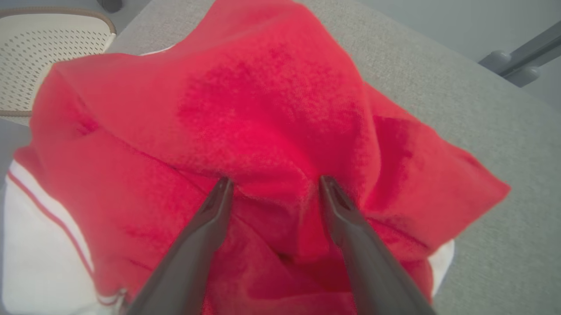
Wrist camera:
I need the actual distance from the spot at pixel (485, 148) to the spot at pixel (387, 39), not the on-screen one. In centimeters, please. approx 14.8 cm
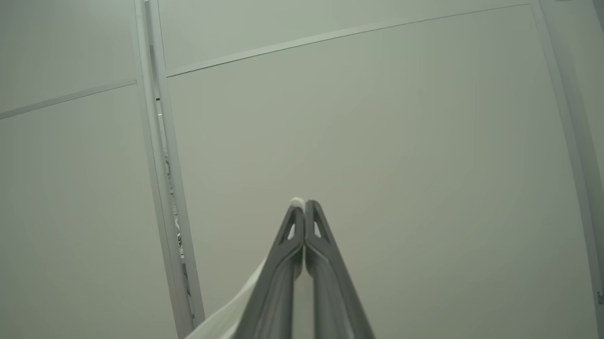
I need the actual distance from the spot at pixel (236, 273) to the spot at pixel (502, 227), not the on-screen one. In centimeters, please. approx 62.7 cm
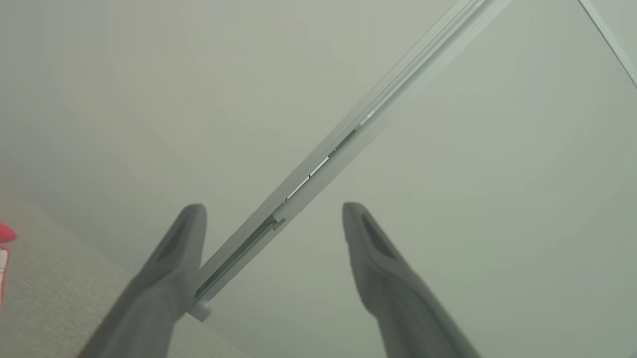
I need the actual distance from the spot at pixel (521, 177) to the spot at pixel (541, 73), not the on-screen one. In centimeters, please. approx 22.3 cm
